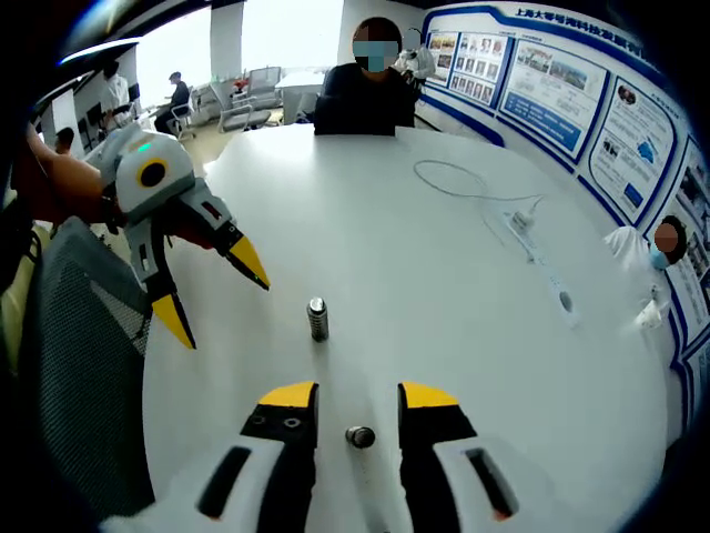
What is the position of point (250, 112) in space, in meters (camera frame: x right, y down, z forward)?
(-1.009, -1.495, 1.612)

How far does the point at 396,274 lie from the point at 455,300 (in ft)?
0.251

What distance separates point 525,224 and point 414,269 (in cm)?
25.5

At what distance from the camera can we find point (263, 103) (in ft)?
6.876

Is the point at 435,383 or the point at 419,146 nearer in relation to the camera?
the point at 435,383

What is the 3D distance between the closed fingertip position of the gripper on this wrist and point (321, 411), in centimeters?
8.0

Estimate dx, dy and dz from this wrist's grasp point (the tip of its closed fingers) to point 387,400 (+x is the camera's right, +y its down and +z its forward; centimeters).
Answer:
(2.1, 4.9, 5.8)

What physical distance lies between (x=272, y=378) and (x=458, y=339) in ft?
0.622

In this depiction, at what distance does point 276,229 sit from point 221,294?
0.117 m

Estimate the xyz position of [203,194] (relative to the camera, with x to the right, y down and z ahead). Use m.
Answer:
(-0.144, -0.073, 0.173)

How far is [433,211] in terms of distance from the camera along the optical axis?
360 mm

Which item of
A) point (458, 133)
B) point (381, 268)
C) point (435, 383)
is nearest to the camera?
point (435, 383)

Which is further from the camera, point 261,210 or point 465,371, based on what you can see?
point 261,210

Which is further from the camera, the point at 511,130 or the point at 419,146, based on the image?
the point at 511,130

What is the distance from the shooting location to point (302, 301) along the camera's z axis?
0.775ft

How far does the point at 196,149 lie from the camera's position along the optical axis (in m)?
2.187

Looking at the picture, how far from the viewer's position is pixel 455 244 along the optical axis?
31.7 cm

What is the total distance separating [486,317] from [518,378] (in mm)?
86

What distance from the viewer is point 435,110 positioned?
2.940 meters

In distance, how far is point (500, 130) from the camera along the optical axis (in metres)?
1.891

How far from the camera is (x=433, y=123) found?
10.117 ft

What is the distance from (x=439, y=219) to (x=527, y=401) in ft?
0.952

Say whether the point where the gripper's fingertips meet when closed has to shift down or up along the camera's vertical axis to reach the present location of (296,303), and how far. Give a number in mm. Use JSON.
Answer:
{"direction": "up", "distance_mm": 31}

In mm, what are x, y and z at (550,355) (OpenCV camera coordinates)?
(251, 107, 216)

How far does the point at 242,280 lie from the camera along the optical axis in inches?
9.58

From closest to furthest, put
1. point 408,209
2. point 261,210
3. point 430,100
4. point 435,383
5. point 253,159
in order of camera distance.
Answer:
point 435,383 < point 261,210 < point 408,209 < point 253,159 < point 430,100

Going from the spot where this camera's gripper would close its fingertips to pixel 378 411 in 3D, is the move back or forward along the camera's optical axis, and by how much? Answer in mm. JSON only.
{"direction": "forward", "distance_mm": 51}
